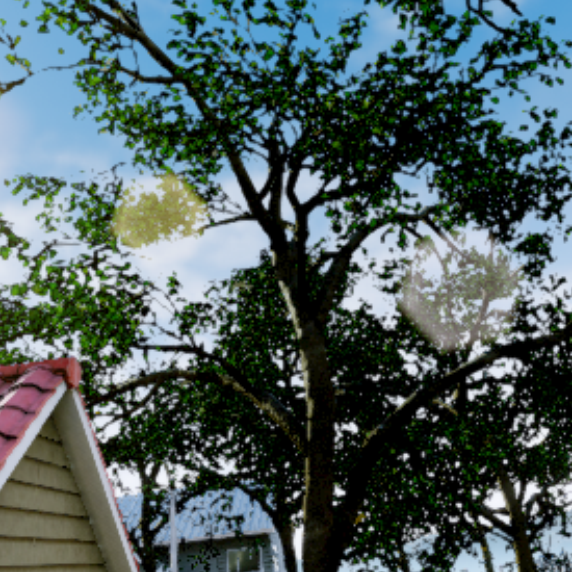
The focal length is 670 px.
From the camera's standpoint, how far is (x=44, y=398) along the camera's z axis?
674 centimetres

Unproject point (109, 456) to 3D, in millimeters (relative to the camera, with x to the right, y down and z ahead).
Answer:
(-5656, 5366, 21674)

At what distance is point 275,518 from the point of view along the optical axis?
81.9 feet

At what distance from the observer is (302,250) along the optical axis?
368 inches

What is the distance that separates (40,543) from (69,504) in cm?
78

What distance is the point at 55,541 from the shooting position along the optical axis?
7.22 meters

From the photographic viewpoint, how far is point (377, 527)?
40.3 ft

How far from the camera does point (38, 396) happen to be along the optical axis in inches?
267

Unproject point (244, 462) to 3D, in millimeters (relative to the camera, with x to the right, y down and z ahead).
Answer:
(-878, 3675, 14306)

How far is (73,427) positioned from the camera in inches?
298

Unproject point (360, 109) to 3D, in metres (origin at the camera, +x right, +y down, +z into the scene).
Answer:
(0.85, -2.04, 7.48)

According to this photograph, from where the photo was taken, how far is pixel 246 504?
133ft

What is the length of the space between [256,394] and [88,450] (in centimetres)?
296

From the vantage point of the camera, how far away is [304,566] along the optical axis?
8.14m
